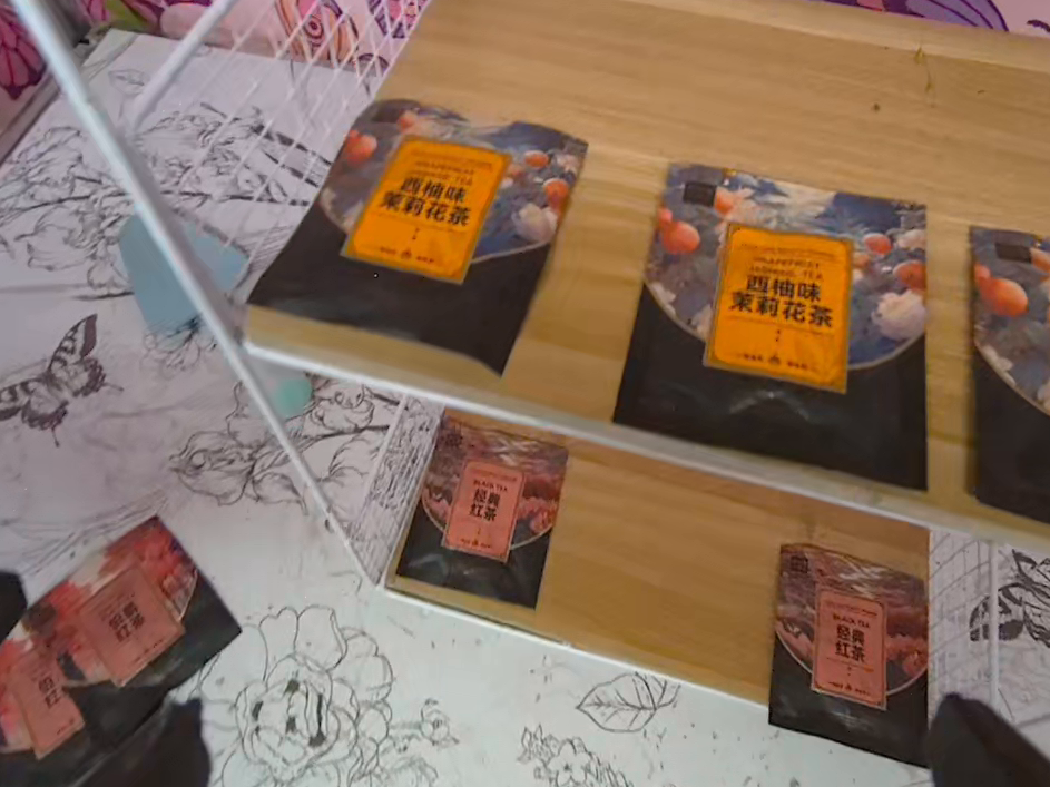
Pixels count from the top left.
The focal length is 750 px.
### Estimate the orange-label tea bag at x=421, y=220's real width, not how big it looks in the image. Report lengths in m. Reply in plain English.
roughly 0.038 metres

